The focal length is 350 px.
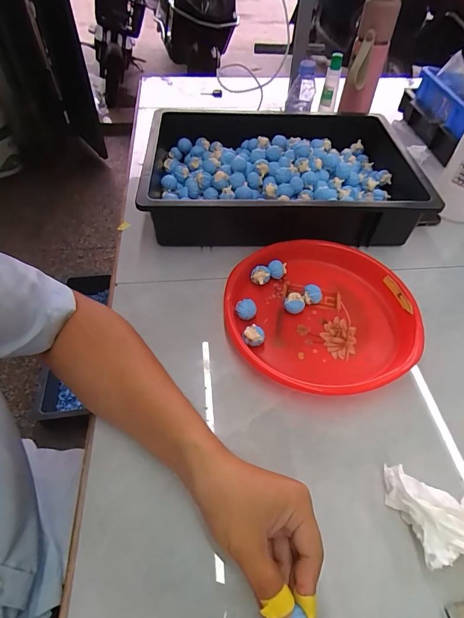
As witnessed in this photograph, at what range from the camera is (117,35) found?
2.089m

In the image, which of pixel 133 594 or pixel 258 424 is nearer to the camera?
pixel 133 594

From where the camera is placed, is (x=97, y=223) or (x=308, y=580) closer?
(x=308, y=580)

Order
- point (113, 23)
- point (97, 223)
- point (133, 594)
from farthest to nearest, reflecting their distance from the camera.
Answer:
point (113, 23) → point (97, 223) → point (133, 594)

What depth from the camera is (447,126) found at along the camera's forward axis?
0.728 meters

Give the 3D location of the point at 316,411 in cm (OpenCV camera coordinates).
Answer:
(9.8, 11.9, 40.8)

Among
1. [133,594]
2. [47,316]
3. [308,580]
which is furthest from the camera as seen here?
[47,316]

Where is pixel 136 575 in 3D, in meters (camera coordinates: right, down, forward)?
(-0.083, 0.231, 0.306)

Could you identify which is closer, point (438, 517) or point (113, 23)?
point (438, 517)

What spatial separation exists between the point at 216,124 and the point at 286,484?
651 mm

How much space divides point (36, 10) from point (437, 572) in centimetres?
243.2

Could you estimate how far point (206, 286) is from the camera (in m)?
0.515

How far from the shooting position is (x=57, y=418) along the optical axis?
1.013 meters

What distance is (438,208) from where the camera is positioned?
0.508 metres

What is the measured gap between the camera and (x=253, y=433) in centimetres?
39.3

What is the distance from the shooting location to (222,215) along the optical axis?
0.511 m

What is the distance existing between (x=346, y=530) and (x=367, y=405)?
130 millimetres

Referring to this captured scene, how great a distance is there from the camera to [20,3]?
1.461m

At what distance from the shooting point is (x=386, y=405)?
0.404 metres

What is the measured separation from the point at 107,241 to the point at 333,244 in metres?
1.326

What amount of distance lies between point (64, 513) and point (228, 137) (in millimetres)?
687

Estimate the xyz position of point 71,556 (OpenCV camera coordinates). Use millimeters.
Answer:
(-144, 223, 316)

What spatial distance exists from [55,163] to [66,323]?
1.848 m
